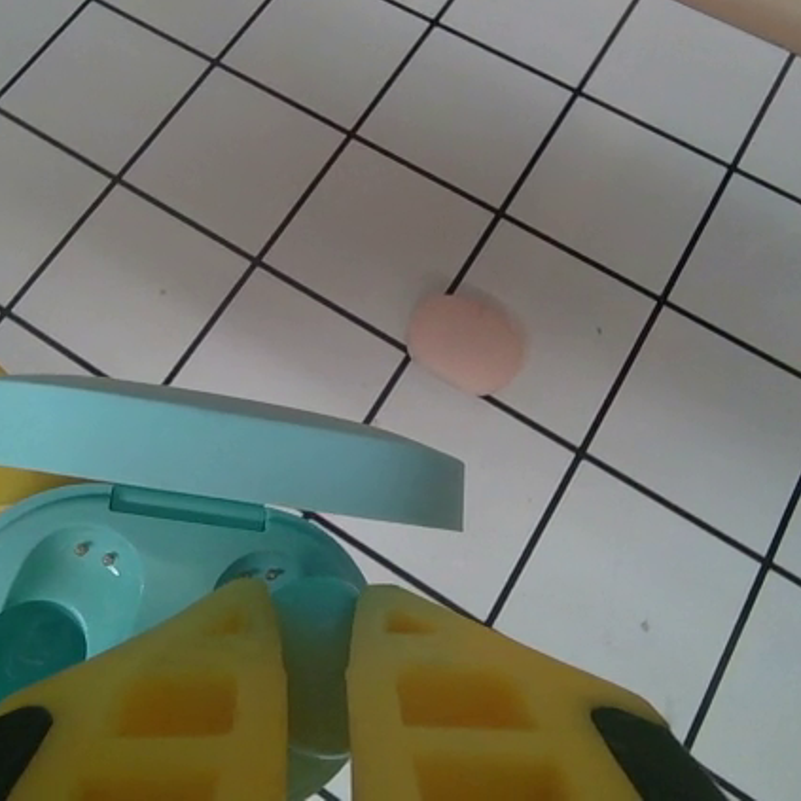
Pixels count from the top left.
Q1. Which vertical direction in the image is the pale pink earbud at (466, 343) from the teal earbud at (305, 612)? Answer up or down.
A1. up

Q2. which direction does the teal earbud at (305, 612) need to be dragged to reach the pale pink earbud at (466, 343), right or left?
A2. right

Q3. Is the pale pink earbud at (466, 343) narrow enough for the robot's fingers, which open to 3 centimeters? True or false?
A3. False.

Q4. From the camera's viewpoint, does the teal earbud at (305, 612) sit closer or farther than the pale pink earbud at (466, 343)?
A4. closer

